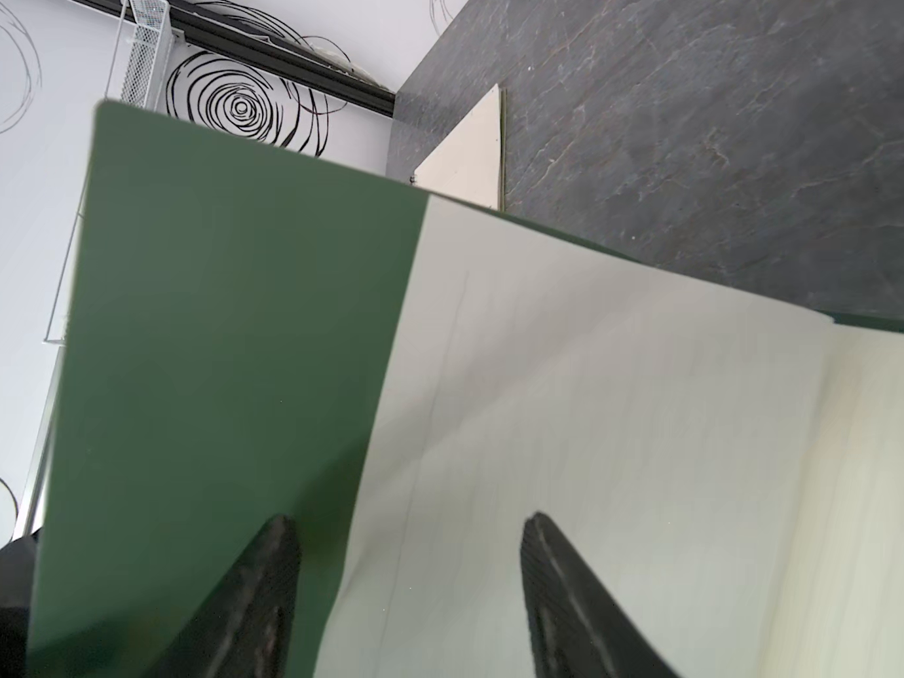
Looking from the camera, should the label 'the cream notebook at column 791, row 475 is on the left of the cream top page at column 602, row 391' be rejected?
yes
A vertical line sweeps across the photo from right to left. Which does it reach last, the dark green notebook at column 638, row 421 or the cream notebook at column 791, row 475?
the dark green notebook
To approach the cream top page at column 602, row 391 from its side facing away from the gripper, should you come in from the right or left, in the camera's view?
right
